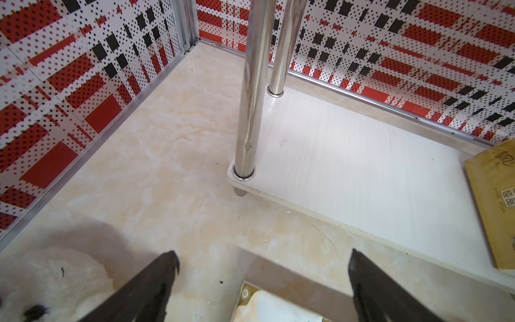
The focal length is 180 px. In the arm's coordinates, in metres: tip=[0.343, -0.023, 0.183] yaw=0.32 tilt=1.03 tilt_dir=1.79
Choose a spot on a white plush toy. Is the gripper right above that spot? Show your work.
White plush toy: at (56, 283)
Spot straight below the gripper: (238, 271)
Offset right in the picture ≈ -0.165 m
Offset up in the picture ≈ -0.011 m
Picture right, in the arm's axes = (cos(yaw), sin(yaw)) = (cos(0.32), sin(0.32)) = (0.949, 0.315)
Picture up, in the arm's axes = (-sin(yaw), cos(yaw)) = (-0.315, 0.949)
Move = offset right × picture right + offset up × picture up = -0.165 × (0.949, 0.315) + (-0.011) × (-0.315, 0.949) = (-0.153, -0.062) m
New position = tip + move = (0.343, -0.023) + (-0.153, -0.062) = (0.190, -0.085) m
Length of the move = √((-0.153)² + (-0.062)²) = 0.165 m
Lined up (within 0.02 m)? 0.165 ≥ 0.02, so no
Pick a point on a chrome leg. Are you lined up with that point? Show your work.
Chrome leg: at (294, 10)
Spot straight below the gripper: (238, 271)
Offset right in the picture ≈ 0.039 m
Offset up in the picture ≈ 0.248 m
Picture right, in the arm's axes = (cos(yaw), sin(yaw)) = (cos(0.32), sin(0.32)) = (0.949, 0.315)
Picture up, in the arm's axes = (-sin(yaw), cos(yaw)) = (-0.315, 0.949)
Move = offset right × picture right + offset up × picture up = 0.039 × (0.949, 0.315) + 0.248 × (-0.315, 0.949) = (-0.041, 0.248) m
New position = tip + move = (0.343, -0.023) + (-0.041, 0.248) = (0.302, 0.225) m
Length of the move = √((-0.041)² + 0.248²) = 0.251 m
Lined up (within 0.02 m)? 0.251 ≥ 0.02, so no
